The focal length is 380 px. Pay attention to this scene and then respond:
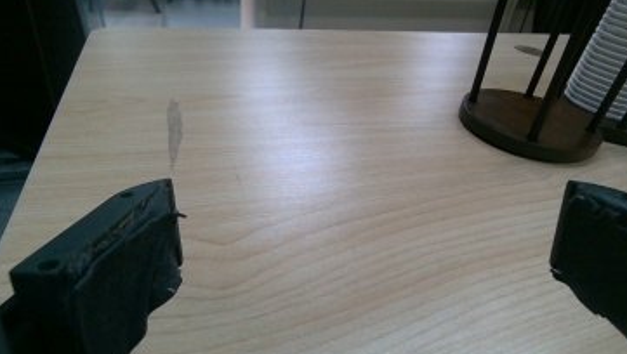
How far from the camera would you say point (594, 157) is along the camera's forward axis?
0.28 metres

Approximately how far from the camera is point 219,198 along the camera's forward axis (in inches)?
7.89

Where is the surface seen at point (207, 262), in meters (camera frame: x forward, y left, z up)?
(0.165, 0.046, -0.037)

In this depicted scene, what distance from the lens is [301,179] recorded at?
0.724 feet

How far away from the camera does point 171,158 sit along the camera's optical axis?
0.23 meters

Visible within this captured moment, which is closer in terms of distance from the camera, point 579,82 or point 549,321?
point 549,321

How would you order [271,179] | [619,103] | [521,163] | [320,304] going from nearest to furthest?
[320,304]
[271,179]
[521,163]
[619,103]

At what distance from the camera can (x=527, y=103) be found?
0.32 meters

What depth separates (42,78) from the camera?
1.14 meters

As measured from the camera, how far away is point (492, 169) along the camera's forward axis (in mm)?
250

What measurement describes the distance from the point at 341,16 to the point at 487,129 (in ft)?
4.83

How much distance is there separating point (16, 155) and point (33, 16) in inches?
16.37

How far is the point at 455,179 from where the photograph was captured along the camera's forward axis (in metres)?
0.23

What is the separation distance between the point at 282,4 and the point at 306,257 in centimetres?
149.4

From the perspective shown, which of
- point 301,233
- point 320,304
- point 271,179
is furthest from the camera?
point 271,179

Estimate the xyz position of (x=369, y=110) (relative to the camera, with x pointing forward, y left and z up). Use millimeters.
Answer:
(308, -46, 54)

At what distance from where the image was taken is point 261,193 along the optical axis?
0.680 feet

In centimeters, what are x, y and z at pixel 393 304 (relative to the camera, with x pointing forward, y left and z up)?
(15.5, -3.3, -5.3)

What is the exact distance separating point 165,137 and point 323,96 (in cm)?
13.5

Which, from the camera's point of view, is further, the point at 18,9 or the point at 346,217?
the point at 18,9

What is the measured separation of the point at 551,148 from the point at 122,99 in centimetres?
30.9

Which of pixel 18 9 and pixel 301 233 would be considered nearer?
pixel 301 233

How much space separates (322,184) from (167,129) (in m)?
0.11
